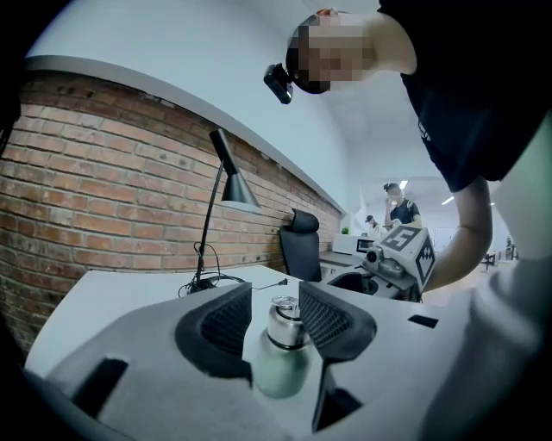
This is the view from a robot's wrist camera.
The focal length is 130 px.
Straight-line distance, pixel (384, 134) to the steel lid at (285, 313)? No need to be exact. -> 352 centimetres.
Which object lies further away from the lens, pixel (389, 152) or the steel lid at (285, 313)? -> Pixel (389, 152).
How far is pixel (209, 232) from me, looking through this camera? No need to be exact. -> 56 centimetres.
